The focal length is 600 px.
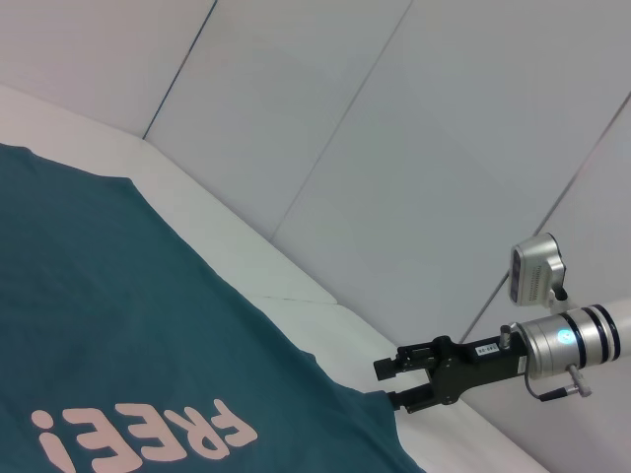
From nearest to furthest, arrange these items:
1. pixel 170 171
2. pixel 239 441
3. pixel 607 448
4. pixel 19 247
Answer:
pixel 239 441 < pixel 19 247 < pixel 607 448 < pixel 170 171

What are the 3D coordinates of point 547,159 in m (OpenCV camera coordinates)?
(0.340, -0.117, 0.865)

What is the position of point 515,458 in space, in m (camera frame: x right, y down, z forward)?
(0.266, 0.283, 0.785)

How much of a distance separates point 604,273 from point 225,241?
534mm

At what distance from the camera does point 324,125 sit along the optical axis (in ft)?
3.449

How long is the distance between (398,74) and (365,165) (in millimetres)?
156

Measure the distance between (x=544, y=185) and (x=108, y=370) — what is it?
2.188 ft

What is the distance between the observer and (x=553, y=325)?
24.53 inches

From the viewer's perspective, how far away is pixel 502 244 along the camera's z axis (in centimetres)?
88.5

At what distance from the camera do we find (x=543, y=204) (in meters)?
0.862

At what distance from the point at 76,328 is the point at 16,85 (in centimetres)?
69.9

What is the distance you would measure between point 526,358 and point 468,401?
28.4cm

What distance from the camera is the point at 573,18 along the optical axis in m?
0.858

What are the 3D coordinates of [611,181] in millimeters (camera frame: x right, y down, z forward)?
(410, -80, 824)

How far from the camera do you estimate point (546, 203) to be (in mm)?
860

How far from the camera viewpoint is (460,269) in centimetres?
91.0

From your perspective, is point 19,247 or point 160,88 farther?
point 160,88

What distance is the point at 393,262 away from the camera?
0.964 m

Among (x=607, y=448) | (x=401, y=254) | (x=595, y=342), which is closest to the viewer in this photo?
(x=595, y=342)

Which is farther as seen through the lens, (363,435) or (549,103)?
(549,103)

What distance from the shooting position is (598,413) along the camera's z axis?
0.801 metres

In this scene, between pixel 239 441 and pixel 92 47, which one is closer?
pixel 239 441

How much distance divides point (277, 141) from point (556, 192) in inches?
19.17
